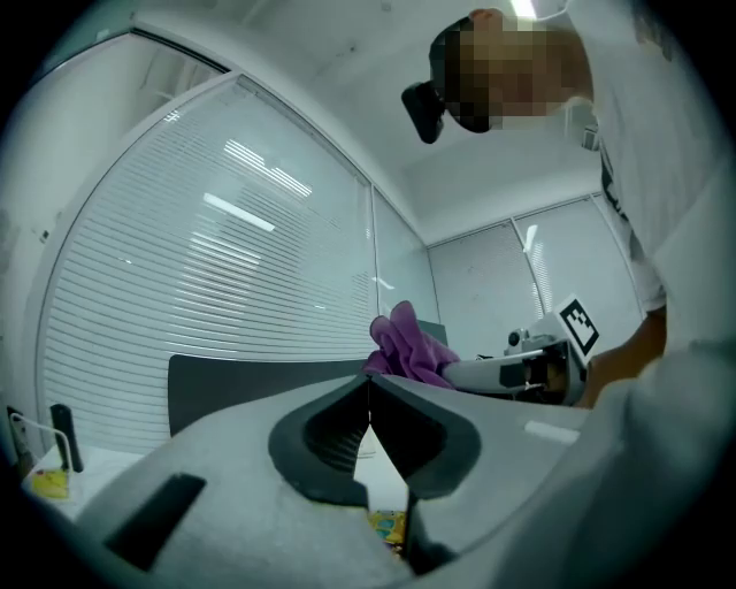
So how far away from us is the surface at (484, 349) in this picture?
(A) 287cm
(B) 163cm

B

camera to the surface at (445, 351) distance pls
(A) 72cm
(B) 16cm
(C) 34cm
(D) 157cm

B

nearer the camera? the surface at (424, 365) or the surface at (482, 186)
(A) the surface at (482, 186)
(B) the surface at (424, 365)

B

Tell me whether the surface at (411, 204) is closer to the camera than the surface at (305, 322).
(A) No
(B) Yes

A

